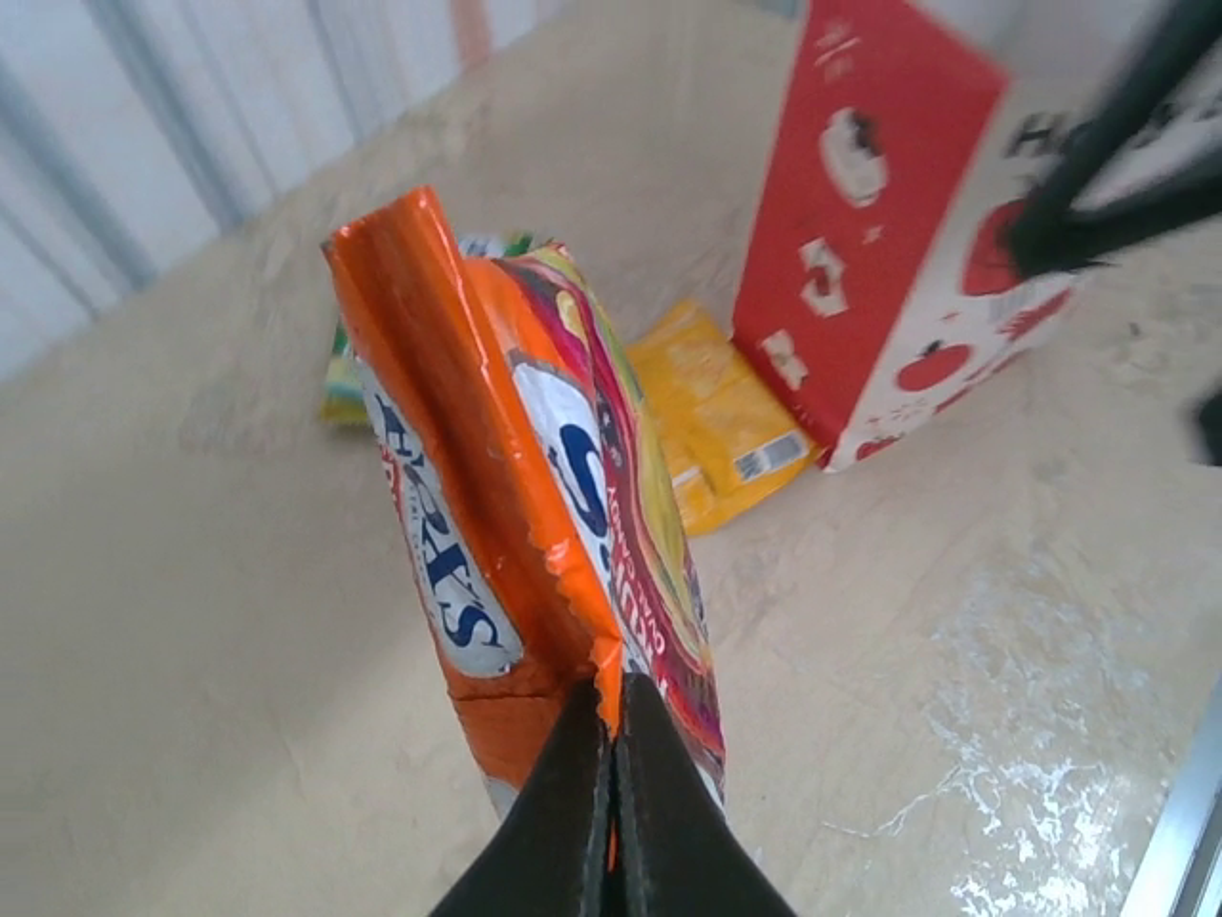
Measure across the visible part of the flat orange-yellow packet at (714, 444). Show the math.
Physical span ~ 13.3 cm
Opposite edges: (634, 344), (761, 502)
Apparent span = sqrt((761 - 634)**2 + (502 - 344)**2) = 203 px
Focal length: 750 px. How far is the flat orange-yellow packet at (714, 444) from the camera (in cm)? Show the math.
Distance from the camera = focal length * physical span / apparent span = 750 * 13.3 / 203 = 49.1 cm
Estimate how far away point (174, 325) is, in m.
0.529
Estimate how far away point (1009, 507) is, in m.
0.449
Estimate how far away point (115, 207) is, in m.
0.505
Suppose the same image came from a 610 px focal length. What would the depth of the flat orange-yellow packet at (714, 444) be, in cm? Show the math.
Distance from the camera = focal length * physical span / apparent span = 610 * 13.3 / 203 = 40.0 cm
